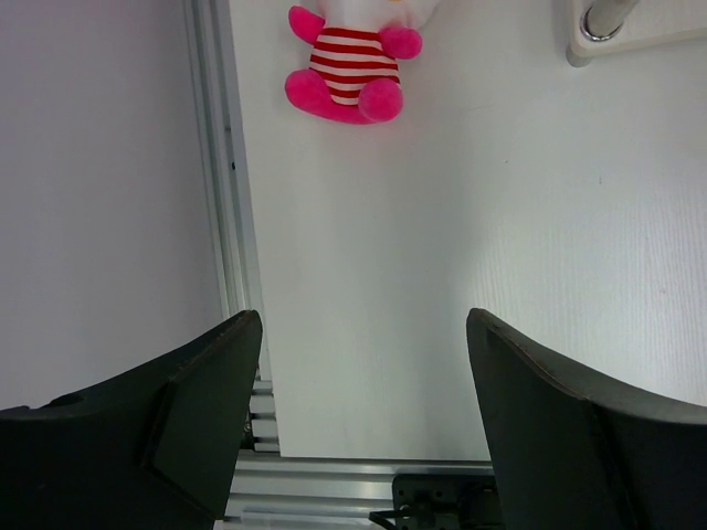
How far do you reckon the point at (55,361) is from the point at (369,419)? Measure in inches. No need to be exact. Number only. 12
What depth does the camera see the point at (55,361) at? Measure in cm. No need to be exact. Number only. 32
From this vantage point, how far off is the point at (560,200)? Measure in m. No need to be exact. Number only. 0.40
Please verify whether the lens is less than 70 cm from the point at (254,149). yep
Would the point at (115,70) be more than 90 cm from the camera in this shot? nope
